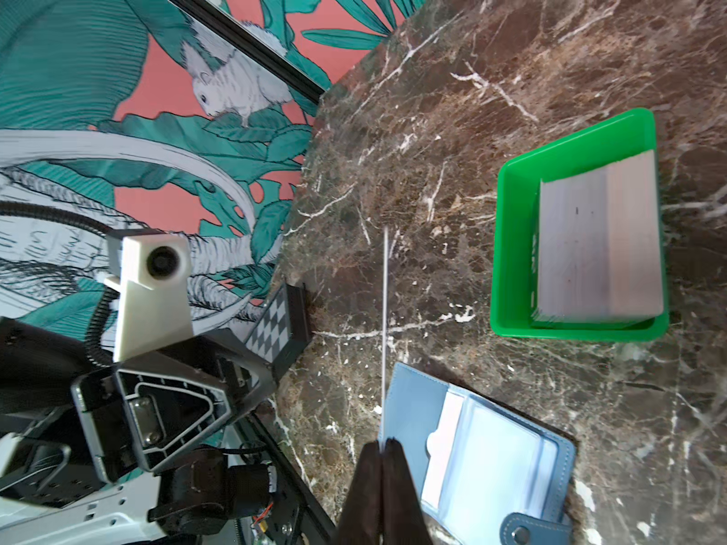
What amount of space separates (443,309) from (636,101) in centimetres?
21.1

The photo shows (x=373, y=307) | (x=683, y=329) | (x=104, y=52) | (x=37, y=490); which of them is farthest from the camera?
(x=104, y=52)

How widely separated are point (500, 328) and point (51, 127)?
76.4 centimetres

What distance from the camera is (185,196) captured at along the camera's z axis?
26.51 inches

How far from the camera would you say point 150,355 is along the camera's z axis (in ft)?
0.658

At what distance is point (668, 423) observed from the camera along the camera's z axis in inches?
6.15

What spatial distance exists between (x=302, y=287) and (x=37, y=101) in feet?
1.701

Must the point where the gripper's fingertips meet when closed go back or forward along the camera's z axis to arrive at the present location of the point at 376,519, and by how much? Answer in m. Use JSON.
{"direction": "back", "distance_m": 0.031}

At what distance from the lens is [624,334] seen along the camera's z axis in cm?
15.2

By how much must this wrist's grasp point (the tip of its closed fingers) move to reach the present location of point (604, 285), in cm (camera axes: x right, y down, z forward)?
(12.6, -4.7, 6.6)

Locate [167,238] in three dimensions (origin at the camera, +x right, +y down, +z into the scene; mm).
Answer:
(-133, -22, 218)

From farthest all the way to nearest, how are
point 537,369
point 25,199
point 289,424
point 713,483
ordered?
point 25,199 > point 289,424 > point 537,369 > point 713,483

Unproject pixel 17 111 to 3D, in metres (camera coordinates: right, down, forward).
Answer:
(-0.559, -0.243, 0.535)

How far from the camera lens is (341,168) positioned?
23.17 inches

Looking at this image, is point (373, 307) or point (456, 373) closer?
point (456, 373)

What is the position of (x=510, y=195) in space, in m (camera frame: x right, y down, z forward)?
(0.117, -0.057, 0.238)

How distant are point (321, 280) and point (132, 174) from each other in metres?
0.429

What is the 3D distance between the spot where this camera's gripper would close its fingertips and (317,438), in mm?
368

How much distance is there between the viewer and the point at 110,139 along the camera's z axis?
60.1 centimetres

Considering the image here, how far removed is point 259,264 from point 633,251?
73.1cm

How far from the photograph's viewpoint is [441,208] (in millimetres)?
343

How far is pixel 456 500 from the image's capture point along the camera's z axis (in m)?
0.234

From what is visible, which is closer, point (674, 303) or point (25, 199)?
point (674, 303)

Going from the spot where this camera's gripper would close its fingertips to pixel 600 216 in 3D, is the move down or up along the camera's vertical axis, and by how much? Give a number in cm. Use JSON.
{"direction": "up", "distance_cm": 8.4}

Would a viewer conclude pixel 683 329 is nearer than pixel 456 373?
Yes

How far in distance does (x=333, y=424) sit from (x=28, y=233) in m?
0.591

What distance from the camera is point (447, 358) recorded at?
0.935ft
